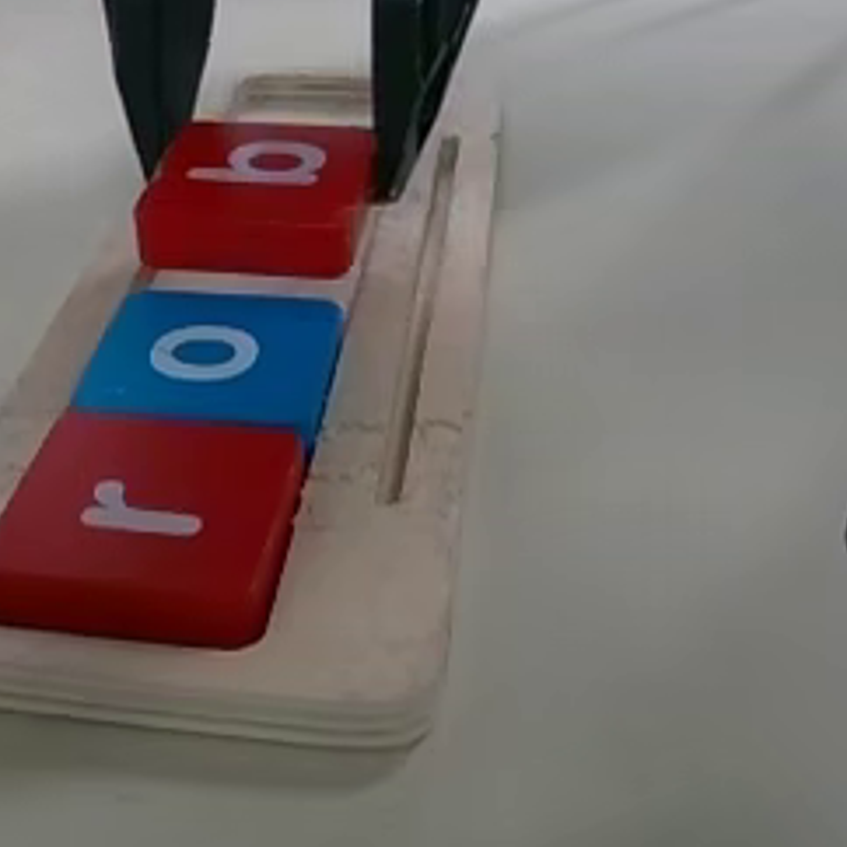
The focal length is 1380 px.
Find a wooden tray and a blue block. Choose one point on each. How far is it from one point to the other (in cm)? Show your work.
Wooden tray: pixel (344, 670), depth: about 13.5 cm
Blue block: pixel (180, 355), depth: about 17.5 cm
Gap across the image: about 3.9 cm
Depth gap = 17.5 - 13.5 = 4.0 cm
Distance = sqrt(gap across the image^2 + depth gap^2) = sqrt(3.9^2 + 4.0^2) = 5.6 cm
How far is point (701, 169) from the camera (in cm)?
25.4
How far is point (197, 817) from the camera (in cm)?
13.9
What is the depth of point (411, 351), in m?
0.18
